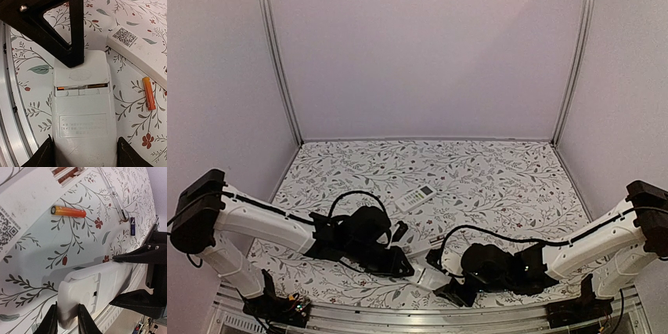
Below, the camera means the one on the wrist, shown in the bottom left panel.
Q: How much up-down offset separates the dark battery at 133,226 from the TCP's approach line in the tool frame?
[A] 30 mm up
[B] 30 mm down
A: [A] 30 mm up
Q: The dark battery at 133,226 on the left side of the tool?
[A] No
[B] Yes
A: [A] No
